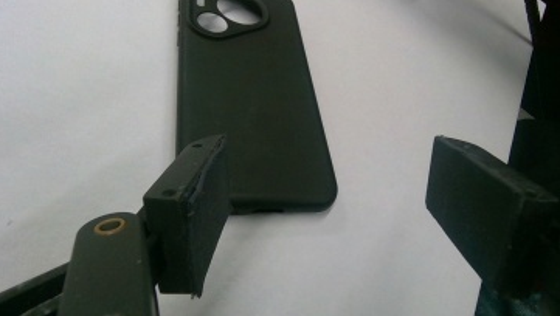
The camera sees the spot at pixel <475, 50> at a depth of 31 cm.
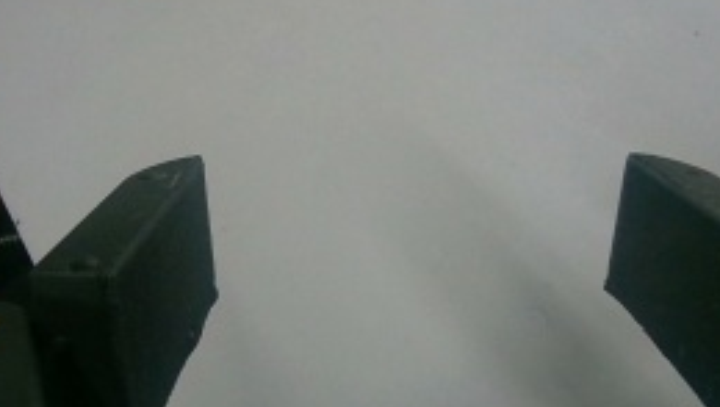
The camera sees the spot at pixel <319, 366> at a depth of 15 cm.
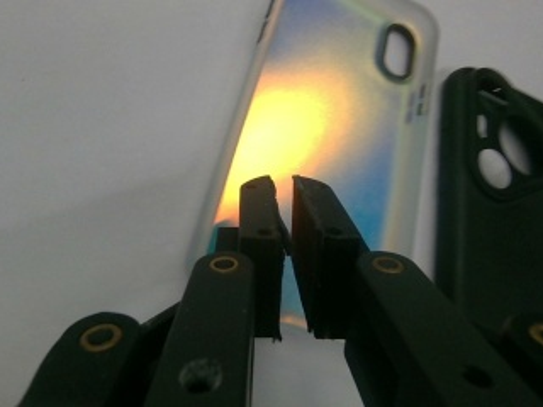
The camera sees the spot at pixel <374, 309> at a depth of 7 cm.
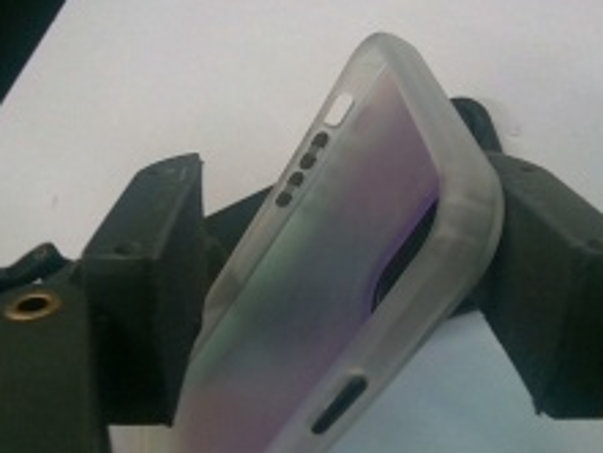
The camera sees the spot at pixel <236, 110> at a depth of 30 cm.
